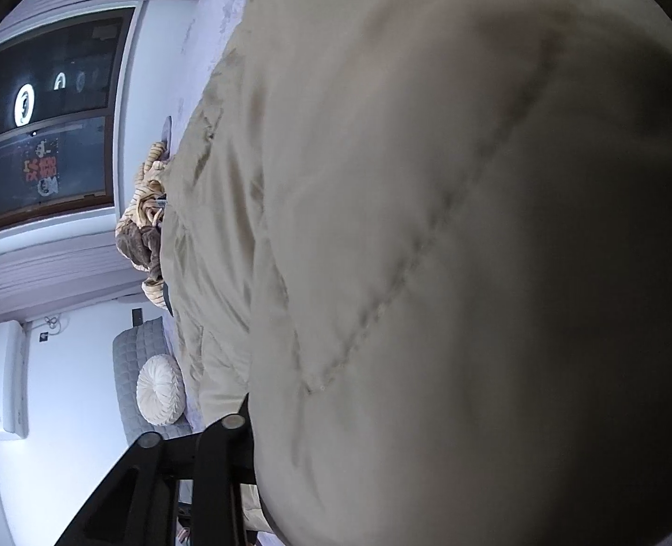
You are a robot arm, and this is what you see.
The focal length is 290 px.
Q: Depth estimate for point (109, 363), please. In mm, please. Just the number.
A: 1490
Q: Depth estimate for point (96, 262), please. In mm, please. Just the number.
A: 1577
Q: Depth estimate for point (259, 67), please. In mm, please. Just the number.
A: 87
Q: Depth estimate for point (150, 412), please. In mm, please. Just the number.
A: 1131
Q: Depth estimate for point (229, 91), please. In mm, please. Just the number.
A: 108
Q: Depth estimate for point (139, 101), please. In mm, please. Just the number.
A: 1153
